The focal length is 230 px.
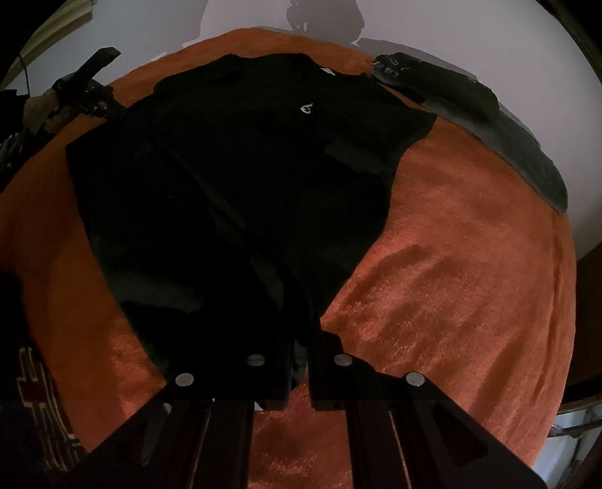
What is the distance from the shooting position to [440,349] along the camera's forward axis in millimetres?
187

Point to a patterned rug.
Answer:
(38, 394)

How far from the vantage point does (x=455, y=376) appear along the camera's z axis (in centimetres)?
17.2

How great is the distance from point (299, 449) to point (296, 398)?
1.93 inches

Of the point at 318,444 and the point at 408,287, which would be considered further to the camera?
the point at 408,287

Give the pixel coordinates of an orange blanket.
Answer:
(451,263)

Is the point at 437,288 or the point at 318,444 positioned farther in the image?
the point at 437,288

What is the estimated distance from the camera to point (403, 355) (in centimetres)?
18.5

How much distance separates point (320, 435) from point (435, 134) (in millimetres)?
496

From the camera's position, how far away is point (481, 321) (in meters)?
0.201

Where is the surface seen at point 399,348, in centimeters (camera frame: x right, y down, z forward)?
(9.1, 8.7, 18.7)

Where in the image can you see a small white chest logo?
(307,109)

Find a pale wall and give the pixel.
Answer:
(150, 29)

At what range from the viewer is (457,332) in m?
0.196

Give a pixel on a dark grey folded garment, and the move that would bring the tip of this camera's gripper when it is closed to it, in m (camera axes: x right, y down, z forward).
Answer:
(470, 98), offset (0.396, -0.401, 0.208)

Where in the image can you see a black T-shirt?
[233,158]

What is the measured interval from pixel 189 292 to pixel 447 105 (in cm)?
58.7

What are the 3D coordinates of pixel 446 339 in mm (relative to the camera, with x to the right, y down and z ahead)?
(150, 88, 192)

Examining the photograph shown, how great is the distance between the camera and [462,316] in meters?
0.204

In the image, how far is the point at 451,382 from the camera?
0.553 ft

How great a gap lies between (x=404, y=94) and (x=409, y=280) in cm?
43.2

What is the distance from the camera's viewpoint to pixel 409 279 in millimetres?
216
